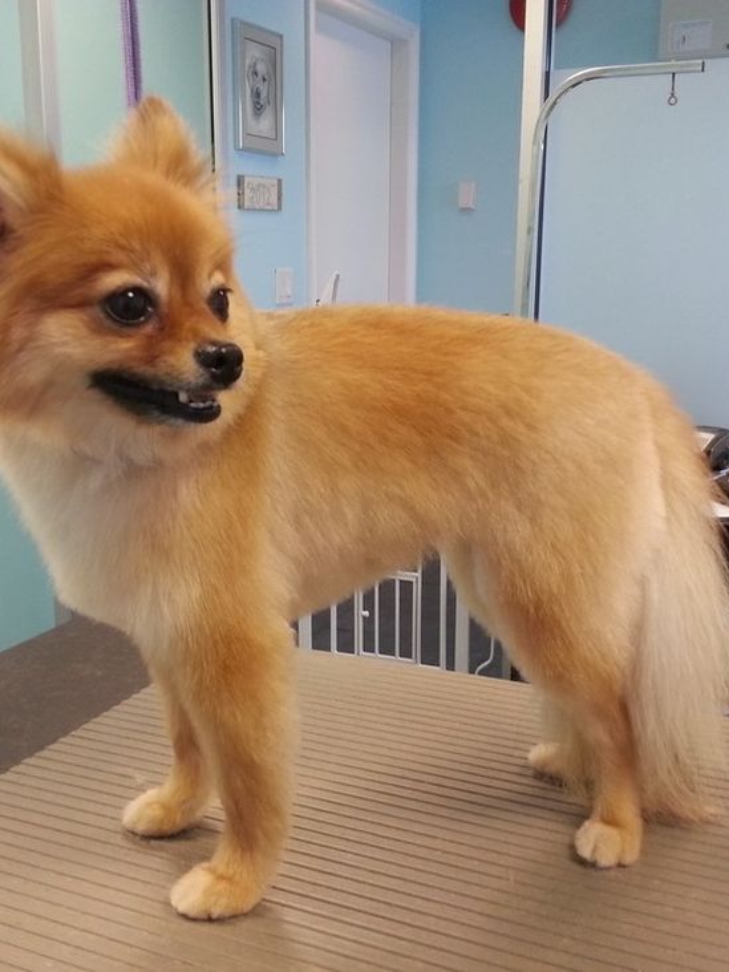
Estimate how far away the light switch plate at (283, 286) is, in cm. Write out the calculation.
Edges: (284, 267), (284, 305)
Physical size ≈ 13.7 cm
Size in pixels = 305 − 267 = 38 px
Focal length ≈ 990 px
Distance from the camera = focal length × physical size / size in pixels = 990 × 13.7 / 38 = 356.9 cm
